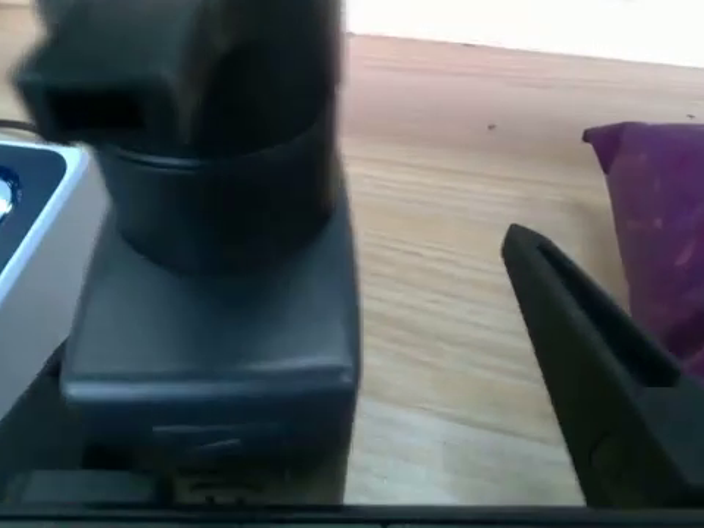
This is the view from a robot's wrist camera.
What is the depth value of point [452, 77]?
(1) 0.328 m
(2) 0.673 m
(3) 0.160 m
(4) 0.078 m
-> (1) 0.328 m
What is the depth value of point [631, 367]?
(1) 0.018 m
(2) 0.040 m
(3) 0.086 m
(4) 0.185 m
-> (3) 0.086 m
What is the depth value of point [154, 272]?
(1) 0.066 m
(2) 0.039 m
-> (1) 0.066 m
